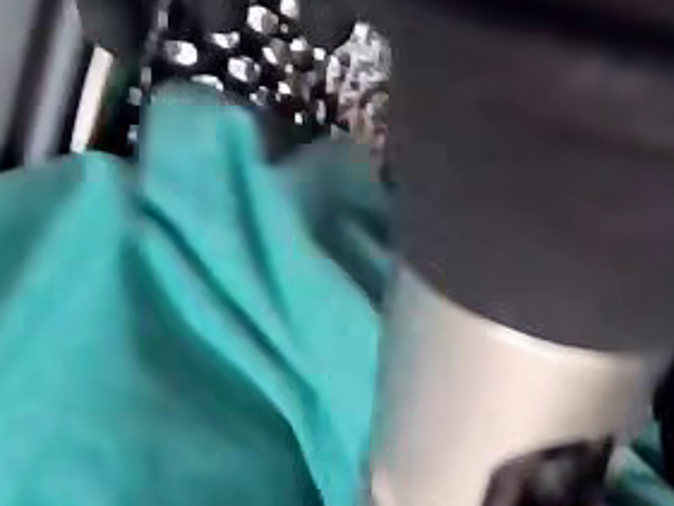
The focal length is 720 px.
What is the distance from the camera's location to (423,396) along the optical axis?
0.230 ft

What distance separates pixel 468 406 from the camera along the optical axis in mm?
69

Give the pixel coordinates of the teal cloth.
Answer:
[56, 456]

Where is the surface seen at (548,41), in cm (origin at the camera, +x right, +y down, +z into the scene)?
(1.6, -1.6, 5.4)

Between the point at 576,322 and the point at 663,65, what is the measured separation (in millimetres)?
24

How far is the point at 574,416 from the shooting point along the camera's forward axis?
7.0 cm

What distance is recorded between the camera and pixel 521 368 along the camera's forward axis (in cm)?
6.8

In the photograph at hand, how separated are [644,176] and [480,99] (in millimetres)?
15

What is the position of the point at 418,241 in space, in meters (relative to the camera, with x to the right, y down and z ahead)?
(0.007, -0.001, 0.067)

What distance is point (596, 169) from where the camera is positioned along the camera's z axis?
60 millimetres

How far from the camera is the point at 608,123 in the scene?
5.6 centimetres

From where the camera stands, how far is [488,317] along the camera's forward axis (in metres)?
0.067

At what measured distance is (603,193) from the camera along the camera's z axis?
6.1cm
